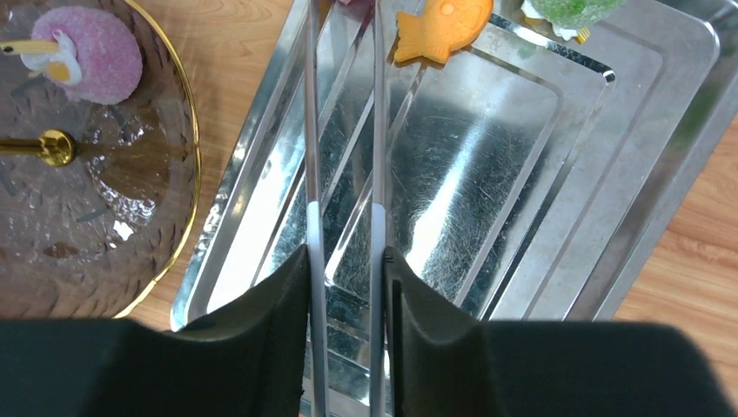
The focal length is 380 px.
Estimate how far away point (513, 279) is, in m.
0.242
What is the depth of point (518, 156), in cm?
23.3
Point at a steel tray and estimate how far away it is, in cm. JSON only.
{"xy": [644, 131], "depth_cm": 22.4}
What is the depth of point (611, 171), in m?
0.229
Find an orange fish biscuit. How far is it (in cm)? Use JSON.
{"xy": [439, 25], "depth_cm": 21.5}
